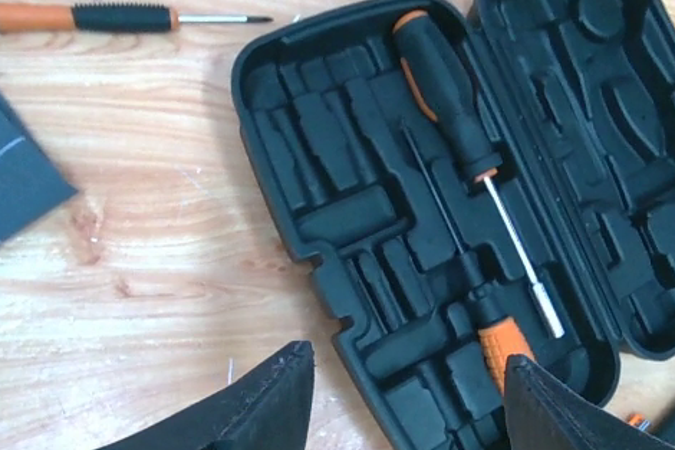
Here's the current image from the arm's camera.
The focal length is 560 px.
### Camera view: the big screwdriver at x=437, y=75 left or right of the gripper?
Right.

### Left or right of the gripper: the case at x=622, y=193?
Right.

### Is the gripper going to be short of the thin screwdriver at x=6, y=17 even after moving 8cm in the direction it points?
Yes.

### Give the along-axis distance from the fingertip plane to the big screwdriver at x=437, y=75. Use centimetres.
~20.1cm.

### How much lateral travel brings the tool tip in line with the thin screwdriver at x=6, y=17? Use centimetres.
Left: 18.4cm.

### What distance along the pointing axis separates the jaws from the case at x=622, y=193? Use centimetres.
~21.0cm.

